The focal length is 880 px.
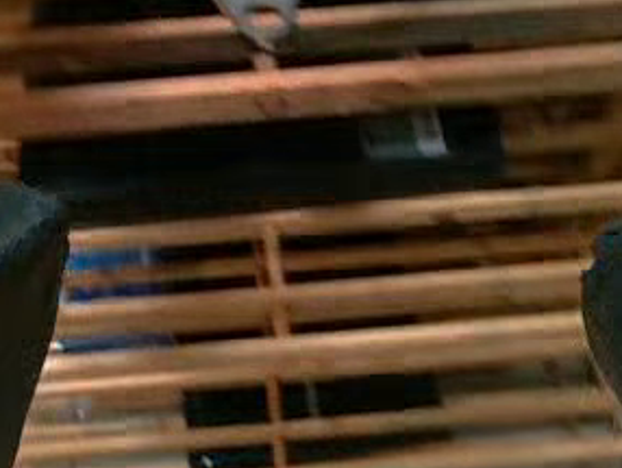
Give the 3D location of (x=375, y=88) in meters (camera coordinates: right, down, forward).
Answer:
(0.020, -0.048, 0.285)

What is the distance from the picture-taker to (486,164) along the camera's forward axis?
46.8cm

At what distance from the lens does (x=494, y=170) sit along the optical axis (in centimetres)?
47.0

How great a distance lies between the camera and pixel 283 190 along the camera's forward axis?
461mm

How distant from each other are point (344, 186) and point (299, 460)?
0.913 feet

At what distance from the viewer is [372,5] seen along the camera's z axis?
303mm

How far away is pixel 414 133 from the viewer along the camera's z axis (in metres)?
0.463

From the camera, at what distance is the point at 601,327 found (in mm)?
106

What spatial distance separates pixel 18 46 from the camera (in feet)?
0.947

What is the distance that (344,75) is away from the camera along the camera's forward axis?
28.3 cm

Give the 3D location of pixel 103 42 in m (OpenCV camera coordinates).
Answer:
(-0.071, -0.065, 0.292)

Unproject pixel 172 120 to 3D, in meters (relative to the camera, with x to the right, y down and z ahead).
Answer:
(-0.046, -0.037, 0.284)

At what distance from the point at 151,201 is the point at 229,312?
72mm

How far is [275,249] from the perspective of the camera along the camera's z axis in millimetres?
463

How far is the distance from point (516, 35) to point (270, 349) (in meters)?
0.211

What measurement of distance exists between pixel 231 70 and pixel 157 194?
16.5 cm

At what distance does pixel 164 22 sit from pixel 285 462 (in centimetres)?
42.9
